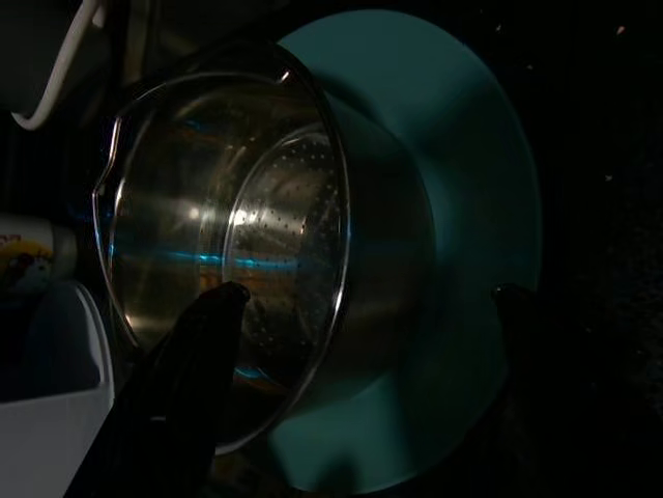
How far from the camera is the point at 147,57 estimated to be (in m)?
0.369

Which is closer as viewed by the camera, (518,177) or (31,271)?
(518,177)

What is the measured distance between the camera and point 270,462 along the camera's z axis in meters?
0.182

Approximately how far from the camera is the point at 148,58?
0.369m

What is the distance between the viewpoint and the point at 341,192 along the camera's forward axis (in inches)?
4.20

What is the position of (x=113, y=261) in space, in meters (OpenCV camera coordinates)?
(-0.101, 0.011, 0.192)

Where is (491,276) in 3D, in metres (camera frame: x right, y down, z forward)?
(0.050, 0.012, 0.136)

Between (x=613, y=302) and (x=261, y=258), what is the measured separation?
14.7 centimetres

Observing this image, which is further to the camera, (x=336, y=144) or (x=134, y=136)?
(x=134, y=136)

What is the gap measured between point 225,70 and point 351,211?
82 millimetres

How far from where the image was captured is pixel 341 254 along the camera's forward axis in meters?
0.106

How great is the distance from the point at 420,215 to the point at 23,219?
0.396 m

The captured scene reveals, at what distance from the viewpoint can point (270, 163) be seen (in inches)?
8.23

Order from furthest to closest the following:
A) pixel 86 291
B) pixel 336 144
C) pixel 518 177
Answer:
pixel 86 291 > pixel 518 177 > pixel 336 144

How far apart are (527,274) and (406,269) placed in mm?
36

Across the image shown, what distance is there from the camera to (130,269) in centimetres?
19.6

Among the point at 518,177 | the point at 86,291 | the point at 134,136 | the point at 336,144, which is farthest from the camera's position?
the point at 86,291

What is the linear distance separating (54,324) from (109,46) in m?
0.264

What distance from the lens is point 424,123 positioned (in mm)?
155

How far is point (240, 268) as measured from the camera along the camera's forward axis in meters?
0.216

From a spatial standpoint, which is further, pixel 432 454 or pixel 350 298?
pixel 432 454

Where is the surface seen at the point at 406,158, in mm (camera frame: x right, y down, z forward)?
(25, -28, 150)

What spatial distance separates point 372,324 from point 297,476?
0.086 metres
